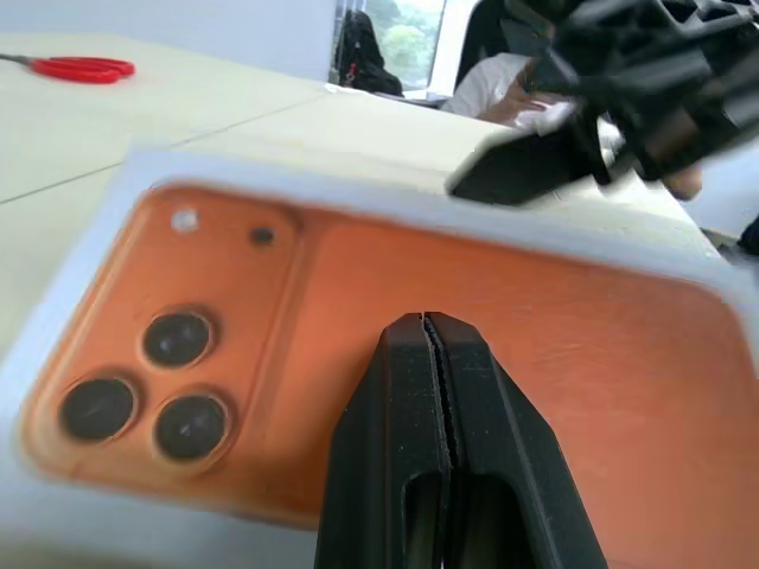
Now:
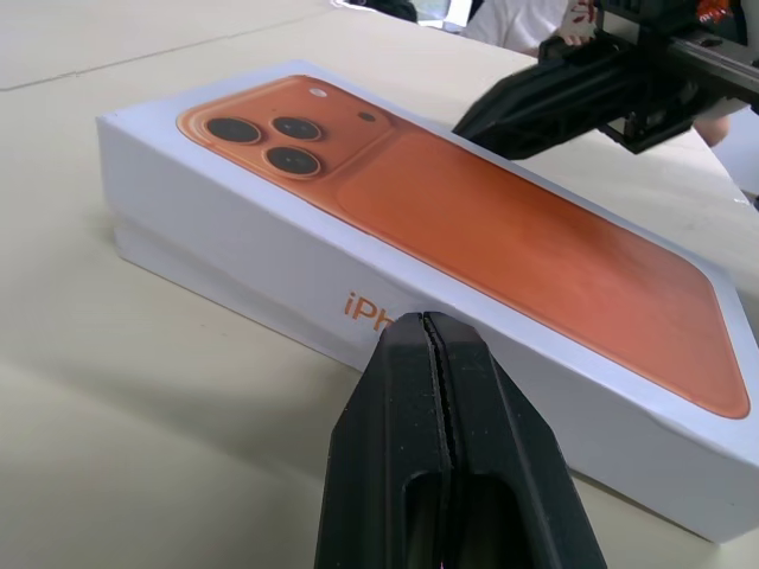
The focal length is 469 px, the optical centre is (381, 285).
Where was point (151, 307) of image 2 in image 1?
hidden
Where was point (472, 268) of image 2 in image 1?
hidden
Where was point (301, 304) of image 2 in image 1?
hidden
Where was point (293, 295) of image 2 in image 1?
hidden
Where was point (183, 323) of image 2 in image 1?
hidden
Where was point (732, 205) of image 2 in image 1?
[705, 253]
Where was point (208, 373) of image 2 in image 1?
hidden
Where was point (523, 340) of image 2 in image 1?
hidden
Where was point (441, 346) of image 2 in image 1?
on the gripper
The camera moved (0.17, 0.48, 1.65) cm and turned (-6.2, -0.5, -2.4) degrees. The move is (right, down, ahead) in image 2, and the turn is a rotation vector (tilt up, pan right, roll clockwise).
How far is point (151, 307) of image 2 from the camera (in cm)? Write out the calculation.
Same point in image 1: hidden, so can't triangulate
Estimated depth ~ 12.6 cm
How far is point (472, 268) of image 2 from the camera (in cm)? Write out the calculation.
Same point in image 1: hidden, so can't triangulate
Estimated depth ~ 10.8 cm
